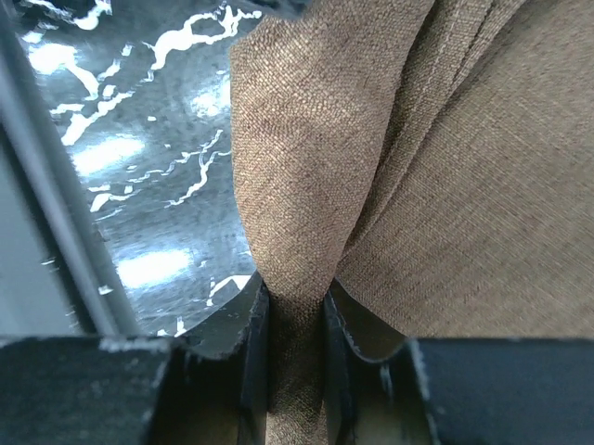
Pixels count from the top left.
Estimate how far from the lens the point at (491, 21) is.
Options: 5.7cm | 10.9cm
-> 10.9cm
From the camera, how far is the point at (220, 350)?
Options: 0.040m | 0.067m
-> 0.067m
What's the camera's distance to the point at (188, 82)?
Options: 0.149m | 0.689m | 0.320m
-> 0.149m
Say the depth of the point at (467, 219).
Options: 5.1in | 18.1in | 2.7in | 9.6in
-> 5.1in
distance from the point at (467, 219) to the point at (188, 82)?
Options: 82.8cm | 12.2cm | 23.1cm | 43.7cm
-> 12.2cm
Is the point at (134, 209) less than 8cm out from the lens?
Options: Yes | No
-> No
